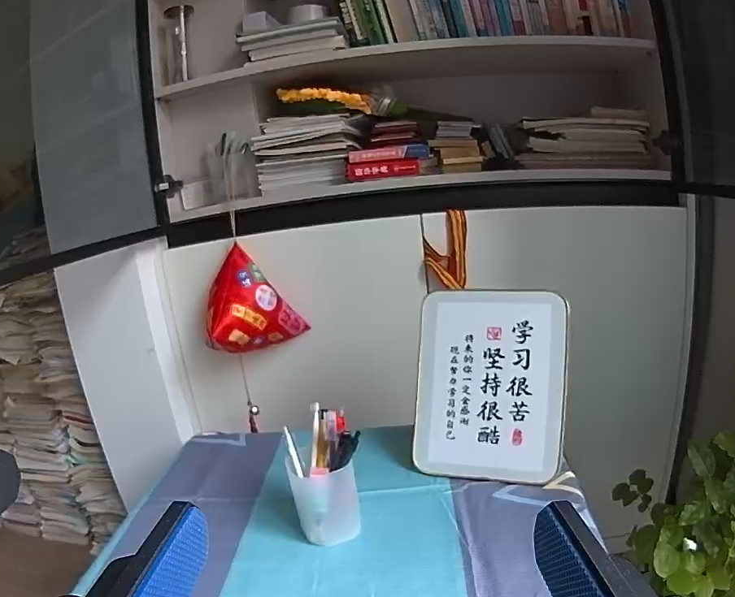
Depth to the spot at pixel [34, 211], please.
63 centimeters
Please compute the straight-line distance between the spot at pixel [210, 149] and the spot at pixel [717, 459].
106 centimeters
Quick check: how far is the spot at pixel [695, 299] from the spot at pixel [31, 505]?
191 centimeters
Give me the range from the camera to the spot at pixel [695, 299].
86 centimeters
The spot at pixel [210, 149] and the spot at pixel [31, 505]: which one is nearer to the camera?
The spot at pixel [210, 149]
